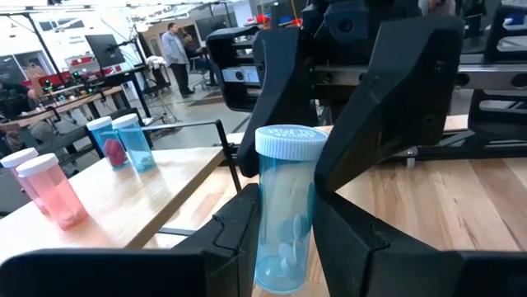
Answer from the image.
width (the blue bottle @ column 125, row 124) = 2.3 centimeters
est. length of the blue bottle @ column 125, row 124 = 6.4 centimeters
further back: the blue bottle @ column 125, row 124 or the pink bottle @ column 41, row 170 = the blue bottle
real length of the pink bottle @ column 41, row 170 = 6.3 centimeters
